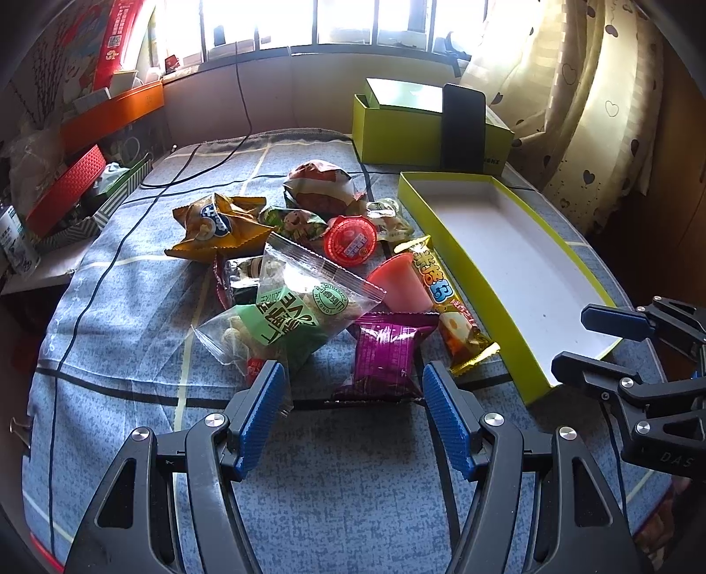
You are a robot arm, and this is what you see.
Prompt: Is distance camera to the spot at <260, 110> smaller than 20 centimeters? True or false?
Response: false

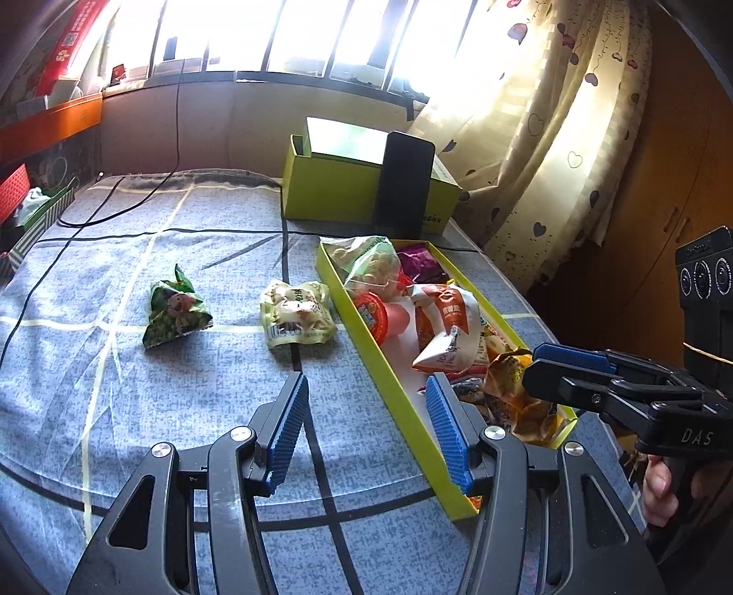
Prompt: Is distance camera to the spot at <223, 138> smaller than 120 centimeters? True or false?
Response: true

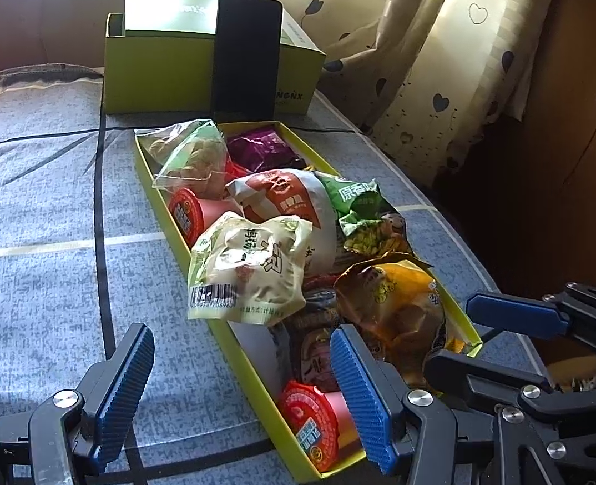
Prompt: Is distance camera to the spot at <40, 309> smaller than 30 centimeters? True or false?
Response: true

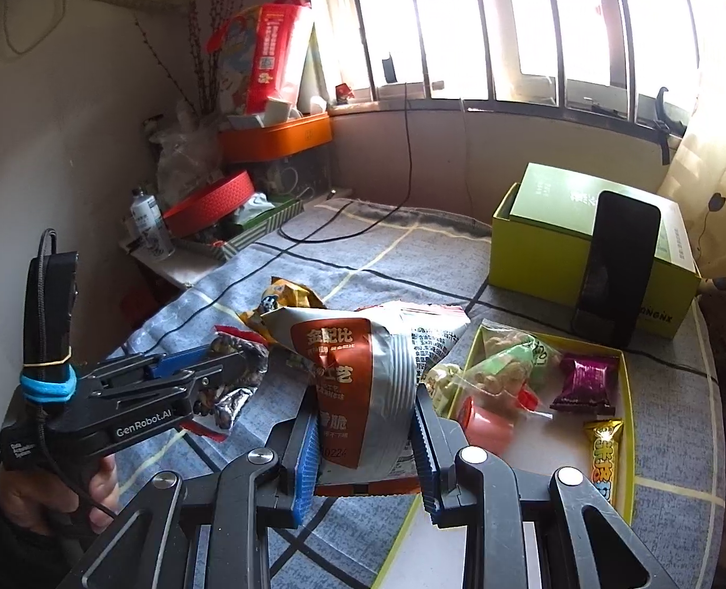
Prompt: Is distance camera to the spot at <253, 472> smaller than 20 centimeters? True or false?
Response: true

